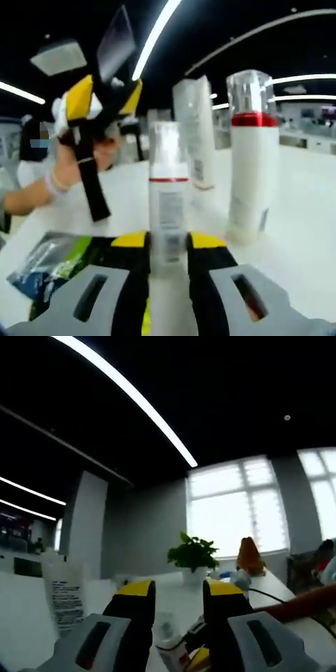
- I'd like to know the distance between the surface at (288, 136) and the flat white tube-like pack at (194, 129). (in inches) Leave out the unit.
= 97.7
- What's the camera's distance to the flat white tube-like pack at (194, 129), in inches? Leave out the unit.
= 7.8
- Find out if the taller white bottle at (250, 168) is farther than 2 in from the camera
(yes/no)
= Yes.
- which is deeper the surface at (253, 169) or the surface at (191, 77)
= surface at (191, 77)
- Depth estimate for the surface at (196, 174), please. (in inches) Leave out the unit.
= 8.3
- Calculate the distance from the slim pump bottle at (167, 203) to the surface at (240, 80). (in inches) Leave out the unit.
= 4.6
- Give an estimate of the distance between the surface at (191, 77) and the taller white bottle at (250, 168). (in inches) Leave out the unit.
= 208.2
